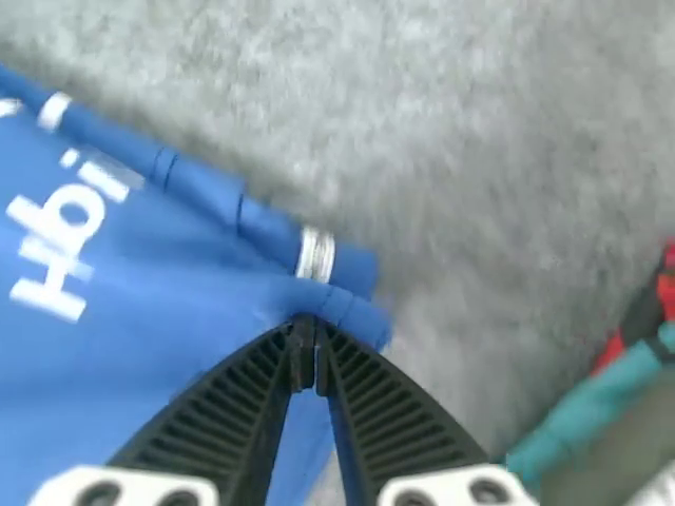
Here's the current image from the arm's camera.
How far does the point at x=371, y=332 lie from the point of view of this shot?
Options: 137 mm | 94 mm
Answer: 137 mm
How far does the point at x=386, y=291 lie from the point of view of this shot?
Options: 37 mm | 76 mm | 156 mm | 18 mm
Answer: 156 mm
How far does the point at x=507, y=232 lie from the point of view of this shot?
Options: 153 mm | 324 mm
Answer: 153 mm
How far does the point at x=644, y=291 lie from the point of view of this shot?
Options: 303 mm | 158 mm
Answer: 158 mm
